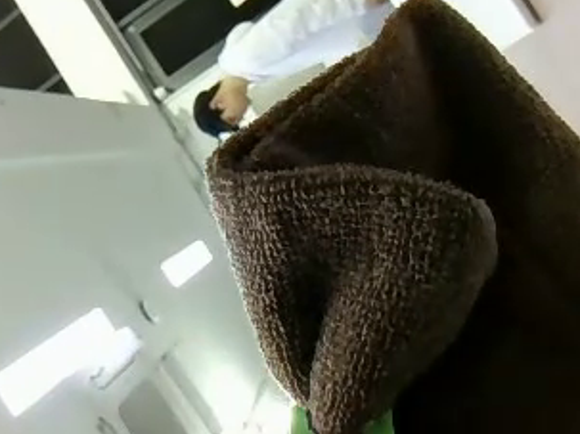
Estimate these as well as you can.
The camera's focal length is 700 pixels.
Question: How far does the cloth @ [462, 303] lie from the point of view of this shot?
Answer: From where the picture was taken, the cloth @ [462, 303] is about 121 mm away.

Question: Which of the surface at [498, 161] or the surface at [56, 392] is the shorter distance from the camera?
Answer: Comparing the surface at [498, 161] with the surface at [56, 392], the nearer to the camera is the surface at [498, 161].

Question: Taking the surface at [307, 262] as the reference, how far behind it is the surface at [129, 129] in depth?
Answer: The distance from the camera to the surface at [129, 129] exceeds that to the surface at [307, 262] by 5022 mm.

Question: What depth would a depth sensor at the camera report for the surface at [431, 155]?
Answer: The camera sees the surface at [431, 155] at a depth of 140 mm.

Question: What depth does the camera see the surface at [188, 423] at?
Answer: The estimated depth of the surface at [188, 423] from the camera is 3403 mm.

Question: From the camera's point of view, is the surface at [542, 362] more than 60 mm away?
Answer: yes

